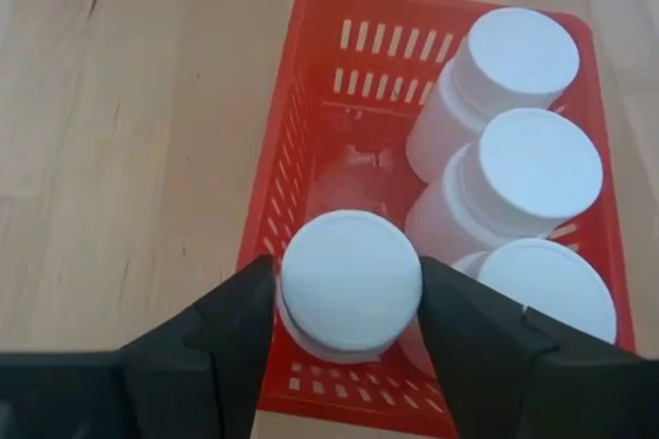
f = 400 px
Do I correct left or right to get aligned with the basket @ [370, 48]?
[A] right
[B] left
A
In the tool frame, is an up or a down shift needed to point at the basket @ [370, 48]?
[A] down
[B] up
B
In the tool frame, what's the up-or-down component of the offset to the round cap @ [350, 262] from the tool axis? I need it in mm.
Up by 11 mm
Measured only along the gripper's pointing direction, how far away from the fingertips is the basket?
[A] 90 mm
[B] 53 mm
A
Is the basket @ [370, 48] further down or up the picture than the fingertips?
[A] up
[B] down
A
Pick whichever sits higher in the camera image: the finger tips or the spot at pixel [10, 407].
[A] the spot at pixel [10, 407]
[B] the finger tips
B
